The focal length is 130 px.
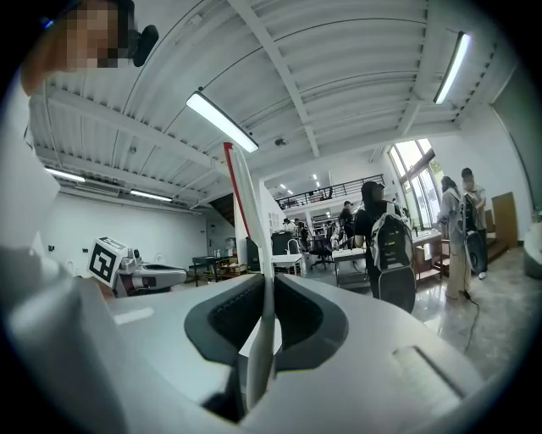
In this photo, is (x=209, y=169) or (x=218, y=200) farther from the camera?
(x=218, y=200)

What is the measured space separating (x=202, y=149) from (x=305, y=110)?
6.206 feet

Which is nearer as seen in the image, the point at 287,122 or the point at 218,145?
the point at 287,122

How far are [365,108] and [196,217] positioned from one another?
6267 millimetres

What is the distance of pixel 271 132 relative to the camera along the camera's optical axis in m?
1.980

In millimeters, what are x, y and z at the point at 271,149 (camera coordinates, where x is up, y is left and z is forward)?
(1300, -2, 2449)

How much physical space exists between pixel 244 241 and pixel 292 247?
1386mm

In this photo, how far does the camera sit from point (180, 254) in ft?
13.918

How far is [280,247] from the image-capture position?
120.00 inches

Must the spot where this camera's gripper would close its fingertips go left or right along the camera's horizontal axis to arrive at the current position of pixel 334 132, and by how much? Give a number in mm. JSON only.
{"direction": "right", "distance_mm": 1204}

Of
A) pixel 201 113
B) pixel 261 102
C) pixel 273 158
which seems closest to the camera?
pixel 201 113

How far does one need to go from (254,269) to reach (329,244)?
6.570 feet

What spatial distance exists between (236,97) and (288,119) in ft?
2.736

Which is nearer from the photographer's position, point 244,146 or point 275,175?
point 244,146

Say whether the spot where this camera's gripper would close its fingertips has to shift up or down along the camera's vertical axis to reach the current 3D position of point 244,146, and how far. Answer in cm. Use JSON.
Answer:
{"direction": "up", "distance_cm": 107.9}

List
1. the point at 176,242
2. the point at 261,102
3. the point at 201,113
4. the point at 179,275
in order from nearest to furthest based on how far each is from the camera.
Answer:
1. the point at 179,275
2. the point at 201,113
3. the point at 261,102
4. the point at 176,242

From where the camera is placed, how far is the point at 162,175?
255.1 centimetres

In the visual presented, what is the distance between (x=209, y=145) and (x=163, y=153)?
0.970m

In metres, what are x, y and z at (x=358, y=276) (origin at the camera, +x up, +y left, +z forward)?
(-1.142, -1.580, 1.928)

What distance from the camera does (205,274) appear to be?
3369 mm

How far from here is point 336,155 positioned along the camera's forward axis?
2.378 metres

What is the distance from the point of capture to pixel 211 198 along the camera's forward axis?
4.001m

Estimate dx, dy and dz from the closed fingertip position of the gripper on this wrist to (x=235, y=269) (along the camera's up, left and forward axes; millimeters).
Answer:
(-1392, 939, 3023)

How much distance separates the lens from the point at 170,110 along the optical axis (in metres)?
1.169

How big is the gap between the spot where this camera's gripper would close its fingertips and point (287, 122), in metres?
2.270

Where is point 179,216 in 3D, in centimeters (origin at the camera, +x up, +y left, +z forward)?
(-11.6, 364.1, 449.8)

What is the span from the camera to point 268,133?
199.0cm
